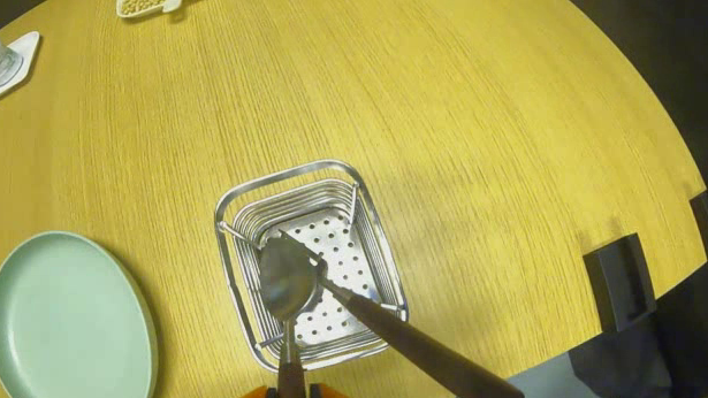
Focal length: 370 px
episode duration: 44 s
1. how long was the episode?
44 s
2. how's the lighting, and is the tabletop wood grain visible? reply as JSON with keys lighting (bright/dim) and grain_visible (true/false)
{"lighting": "bright", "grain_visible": true}
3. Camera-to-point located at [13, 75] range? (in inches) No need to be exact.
13 inches
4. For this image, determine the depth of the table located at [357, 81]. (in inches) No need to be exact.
13 inches
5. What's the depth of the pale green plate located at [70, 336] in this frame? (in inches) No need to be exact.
9 inches
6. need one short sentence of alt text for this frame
A spoon and another dark-handled utensil over a square metal wire basket on a wooden table, with a pale green plate to the left.
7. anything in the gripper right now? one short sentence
It looks like the gripper is holding a spoon, with orange tips just visible at the bottom edge.
